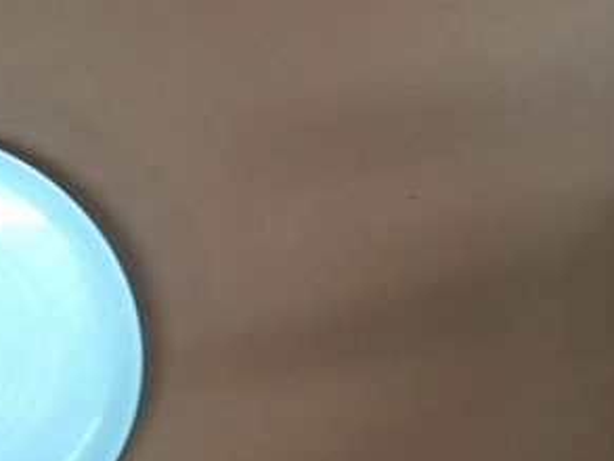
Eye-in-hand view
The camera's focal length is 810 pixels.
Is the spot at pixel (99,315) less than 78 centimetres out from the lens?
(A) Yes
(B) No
A
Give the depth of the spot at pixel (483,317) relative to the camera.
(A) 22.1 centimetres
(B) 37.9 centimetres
B
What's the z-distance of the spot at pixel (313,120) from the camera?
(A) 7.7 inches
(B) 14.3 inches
B
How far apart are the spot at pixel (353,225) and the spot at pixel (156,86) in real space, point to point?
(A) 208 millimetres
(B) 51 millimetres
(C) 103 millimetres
C
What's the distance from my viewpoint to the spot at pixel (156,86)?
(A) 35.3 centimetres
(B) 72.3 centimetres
A
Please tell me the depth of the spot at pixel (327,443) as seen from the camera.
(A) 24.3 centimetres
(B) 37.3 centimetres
B
